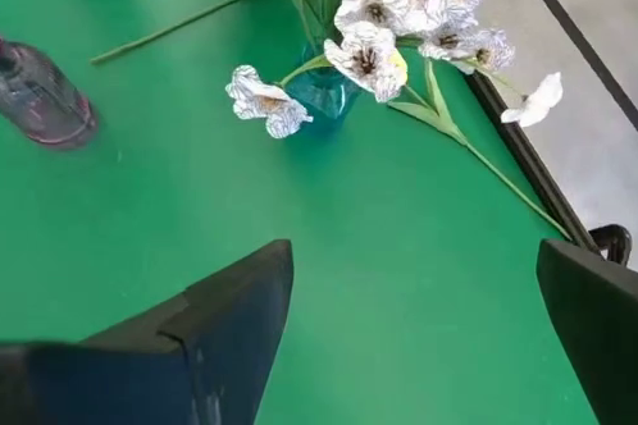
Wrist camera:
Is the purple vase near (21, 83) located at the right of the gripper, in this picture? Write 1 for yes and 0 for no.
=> 0
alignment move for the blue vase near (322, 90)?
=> Go 6.0 centimetres left and 0.7 centimetres up.
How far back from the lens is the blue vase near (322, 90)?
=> Its depth is about 38.8 centimetres.
